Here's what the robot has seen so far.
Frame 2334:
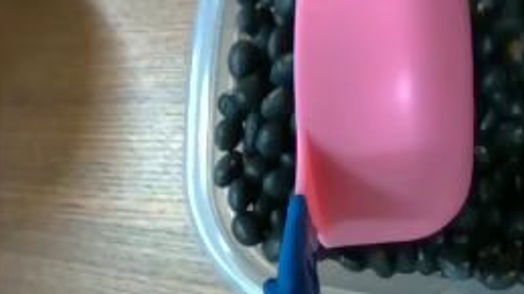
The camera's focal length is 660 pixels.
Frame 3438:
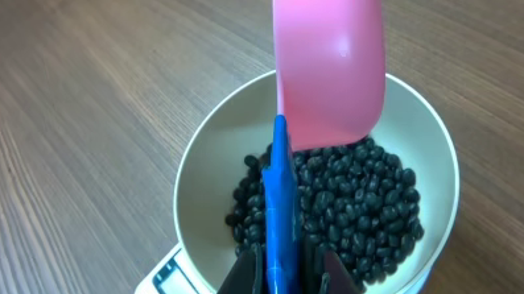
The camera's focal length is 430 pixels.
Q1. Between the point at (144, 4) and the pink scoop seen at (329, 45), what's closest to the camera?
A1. the pink scoop seen at (329, 45)

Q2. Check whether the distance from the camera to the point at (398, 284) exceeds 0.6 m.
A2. no

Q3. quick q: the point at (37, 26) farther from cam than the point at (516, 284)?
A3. yes

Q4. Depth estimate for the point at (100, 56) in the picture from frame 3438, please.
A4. 0.527 m

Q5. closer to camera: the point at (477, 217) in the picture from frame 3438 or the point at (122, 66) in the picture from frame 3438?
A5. the point at (477, 217) in the picture from frame 3438

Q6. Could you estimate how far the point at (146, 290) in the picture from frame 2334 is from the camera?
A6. 0.270 m

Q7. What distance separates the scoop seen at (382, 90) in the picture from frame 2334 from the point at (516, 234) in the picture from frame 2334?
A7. 0.078 m

